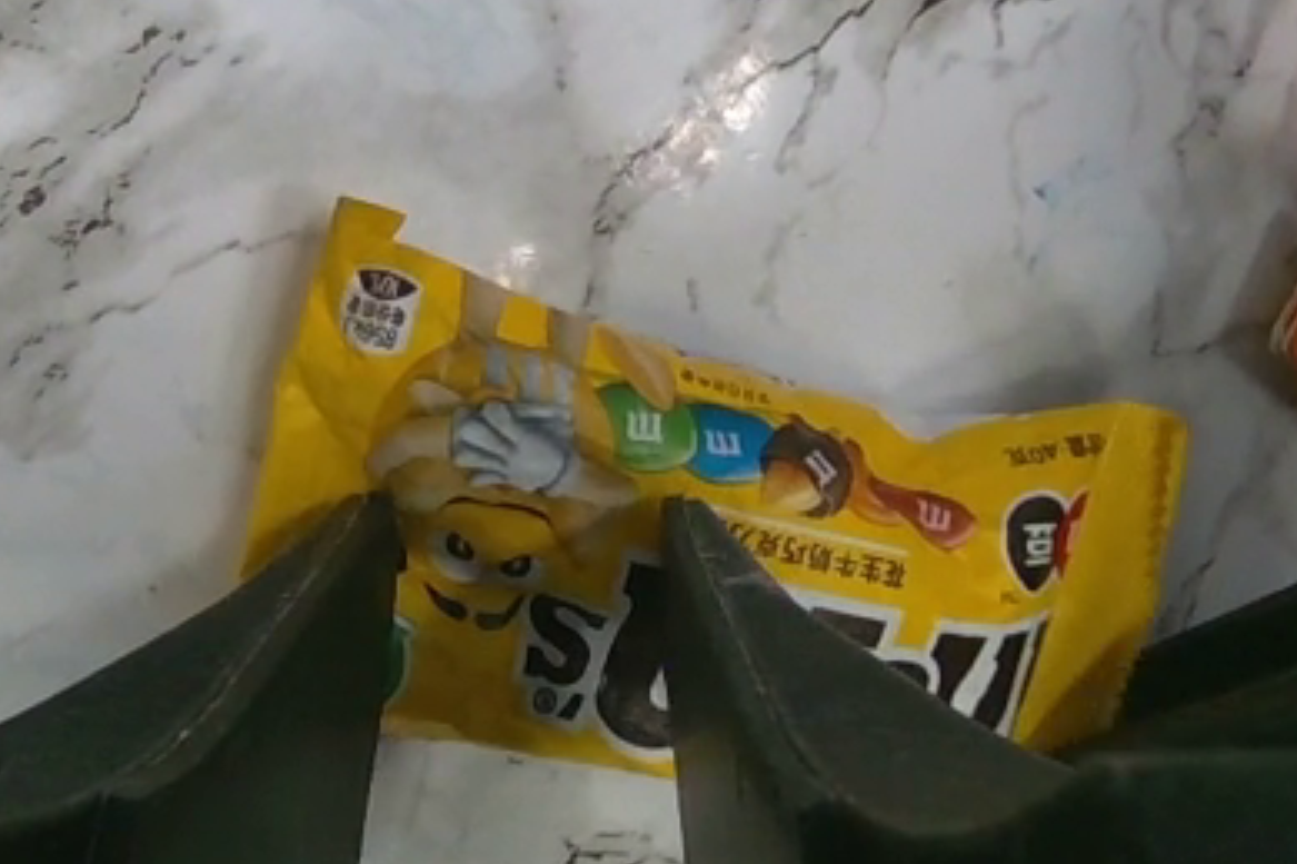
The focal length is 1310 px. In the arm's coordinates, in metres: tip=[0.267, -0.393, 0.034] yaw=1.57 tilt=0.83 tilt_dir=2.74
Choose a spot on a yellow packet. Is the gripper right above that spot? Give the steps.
Yellow packet: at (525, 432)
Going straight down, the gripper lands at: (519, 531)
Error right in the picture ≈ 0.000 m
Error up in the picture ≈ 0.012 m
Picture right, in the arm's axes = (cos(yaw), sin(yaw)) = (cos(1.57), sin(1.57)) = (0.001, 1.000)
Picture up, in the arm's axes = (-sin(yaw), cos(yaw)) = (-1.000, 0.001)
Move = error right × picture right + error up × picture up = 0.000 × (0.001, 1.000) + 0.012 × (-1.000, 0.001) = (-0.012, 0.000) m
New position = tip + move = (0.267, -0.393) + (-0.012, 0.000) = (0.255, -0.393) m
Distance to move = √((-0.012)² + 0.000²) = 0.012 m
Lined up (within 0.02 m)? 0.012 < 0.02, so yes
